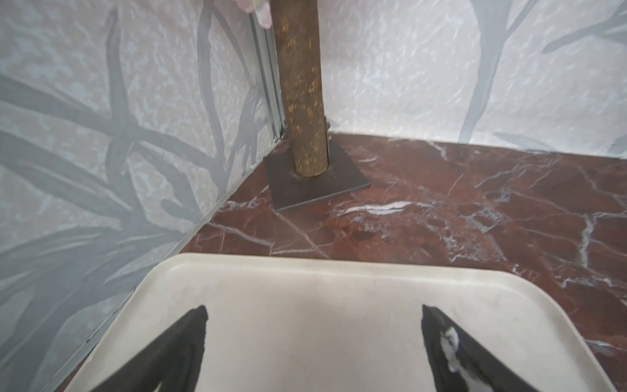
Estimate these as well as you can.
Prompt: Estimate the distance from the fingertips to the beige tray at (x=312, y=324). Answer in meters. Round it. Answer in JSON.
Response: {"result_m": 0.11}

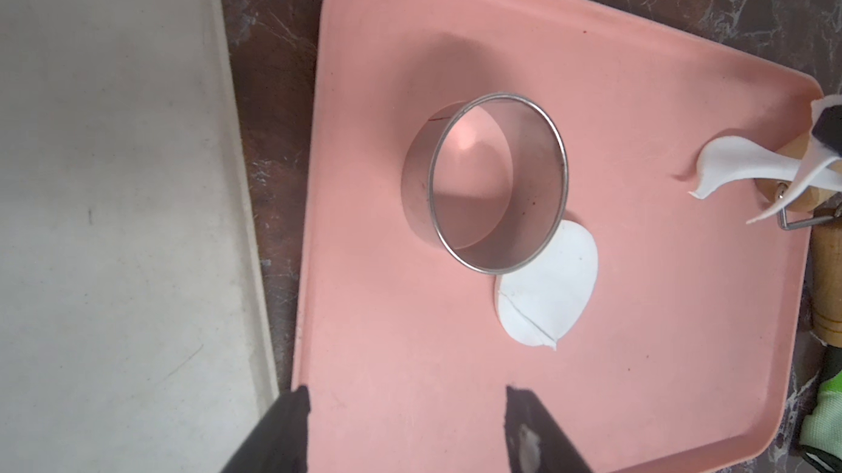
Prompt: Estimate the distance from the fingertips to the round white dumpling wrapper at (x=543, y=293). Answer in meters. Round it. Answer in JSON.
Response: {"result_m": 0.15}

